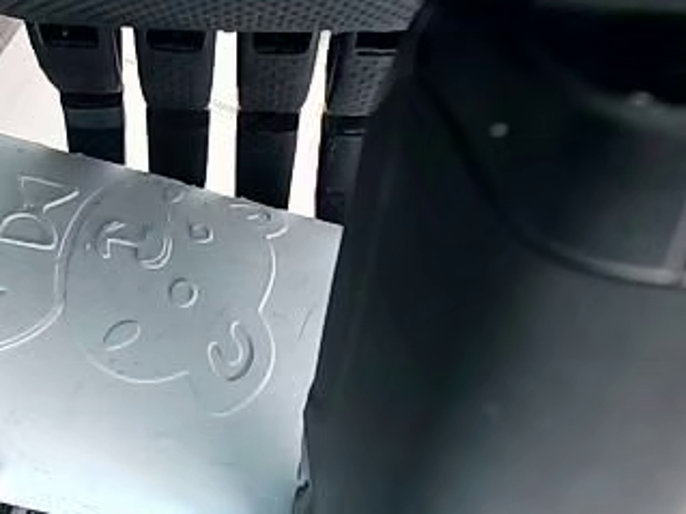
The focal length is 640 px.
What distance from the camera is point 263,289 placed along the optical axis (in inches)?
4.17

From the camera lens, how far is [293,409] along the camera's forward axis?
10.0 centimetres

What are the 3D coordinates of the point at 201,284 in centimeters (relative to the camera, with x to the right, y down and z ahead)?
(-2.3, 0.5, 10.4)

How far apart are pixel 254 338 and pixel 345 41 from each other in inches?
2.17

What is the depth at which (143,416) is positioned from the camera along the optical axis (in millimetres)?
97

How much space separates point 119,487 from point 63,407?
0.015m

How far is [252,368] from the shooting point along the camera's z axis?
0.332 feet

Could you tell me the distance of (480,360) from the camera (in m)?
0.051

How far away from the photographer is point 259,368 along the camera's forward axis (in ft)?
0.333

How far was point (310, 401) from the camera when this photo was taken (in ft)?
0.253

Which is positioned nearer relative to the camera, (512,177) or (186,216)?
(512,177)

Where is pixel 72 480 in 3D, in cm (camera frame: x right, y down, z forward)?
(-4.2, 3.5, 9.7)

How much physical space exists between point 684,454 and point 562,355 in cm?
1.3

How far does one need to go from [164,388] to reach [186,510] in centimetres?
1.9

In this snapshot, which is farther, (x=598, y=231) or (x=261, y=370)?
(x=261, y=370)

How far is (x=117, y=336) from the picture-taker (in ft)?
0.323

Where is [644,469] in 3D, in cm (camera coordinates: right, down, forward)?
(2.2, 1.6, 5.3)

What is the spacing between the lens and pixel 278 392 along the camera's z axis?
10.1 centimetres

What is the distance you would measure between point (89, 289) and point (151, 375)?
17 mm
